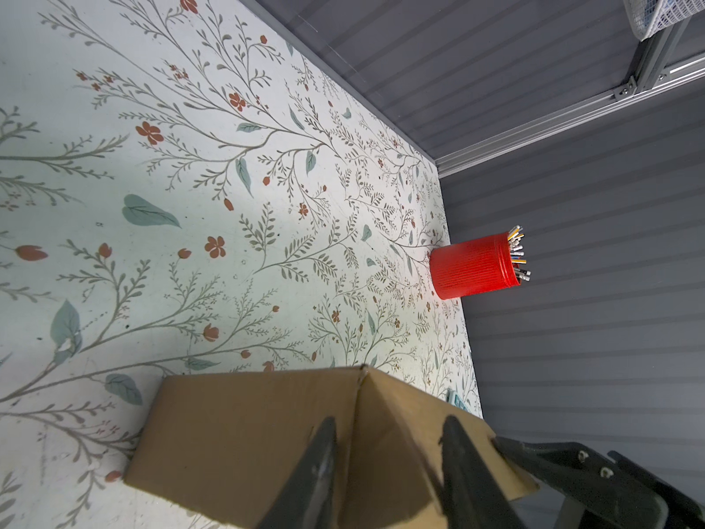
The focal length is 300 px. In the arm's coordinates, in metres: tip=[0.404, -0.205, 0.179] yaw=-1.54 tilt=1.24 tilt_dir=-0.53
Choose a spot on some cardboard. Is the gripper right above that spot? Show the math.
Cardboard: pixel (231, 426)
Going straight down, the gripper lands at: (378, 436)
Error right in the image ≈ 0.000 m
Error up in the image ≈ 0.003 m
Image right, in the arm's axes = (cos(yaw), sin(yaw)) = (cos(-1.54), sin(-1.54)) = (0.031, -1.000)
Image up, in the arm's axes = (-sin(yaw), cos(yaw)) = (1.000, 0.031)
Move = error right * image right + error up * image up = 0.000 * (0.031, -1.000) + 0.003 * (1.000, 0.031) = (0.003, 0.000) m
Goal = tip + move = (0.404, -0.205) + (0.003, 0.000) = (0.407, -0.205) m
Distance to move = sqrt(0.003^2 + 0.000^2) = 0.003 m
Lined up (within 0.02 m)? 0.003 < 0.02, so yes
